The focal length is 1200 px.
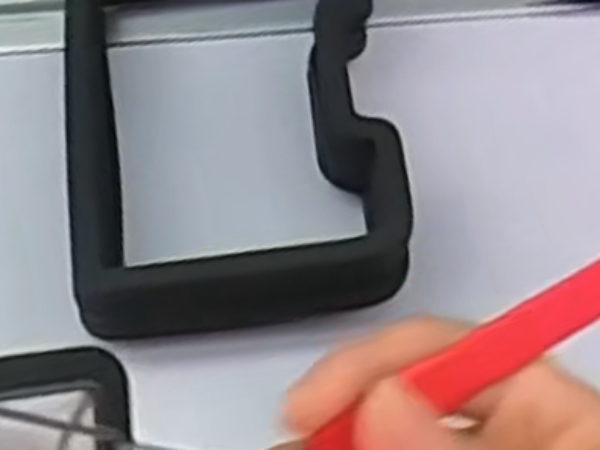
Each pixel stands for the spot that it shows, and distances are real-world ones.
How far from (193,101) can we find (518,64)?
0.12 metres

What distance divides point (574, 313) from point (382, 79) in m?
0.18

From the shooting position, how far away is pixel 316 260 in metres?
0.39

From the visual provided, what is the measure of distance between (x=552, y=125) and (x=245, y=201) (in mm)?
114

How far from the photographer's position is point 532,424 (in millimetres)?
264

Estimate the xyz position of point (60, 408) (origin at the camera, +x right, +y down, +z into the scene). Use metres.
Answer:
(-0.060, 0.045, 0.301)

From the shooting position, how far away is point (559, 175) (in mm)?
428

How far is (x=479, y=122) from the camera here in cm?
43.4

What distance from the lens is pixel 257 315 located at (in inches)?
15.51

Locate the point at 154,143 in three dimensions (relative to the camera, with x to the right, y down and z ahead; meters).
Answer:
(-0.053, -0.030, 0.435)

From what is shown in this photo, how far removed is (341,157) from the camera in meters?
0.41

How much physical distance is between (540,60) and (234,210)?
12.8cm

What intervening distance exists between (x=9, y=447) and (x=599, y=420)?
0.14m

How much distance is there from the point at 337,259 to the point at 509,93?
9.9 centimetres

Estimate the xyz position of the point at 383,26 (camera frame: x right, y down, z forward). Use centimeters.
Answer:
(3.2, -7.5, 44.9)

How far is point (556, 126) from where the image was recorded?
435 mm

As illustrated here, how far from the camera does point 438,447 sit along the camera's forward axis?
0.25 m

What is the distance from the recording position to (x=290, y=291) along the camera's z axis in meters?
0.39
